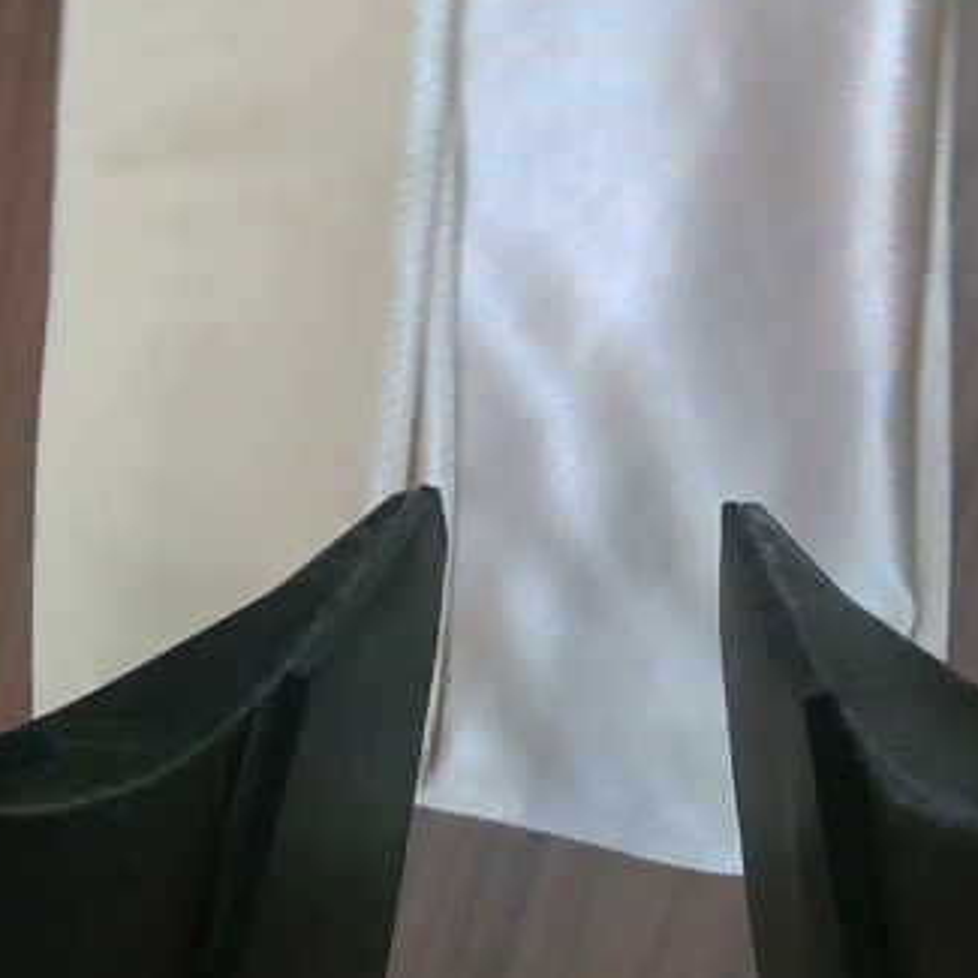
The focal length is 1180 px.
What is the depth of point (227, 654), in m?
0.09
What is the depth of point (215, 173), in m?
0.23
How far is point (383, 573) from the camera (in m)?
0.11
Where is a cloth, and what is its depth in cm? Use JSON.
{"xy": [507, 103], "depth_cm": 22.4}
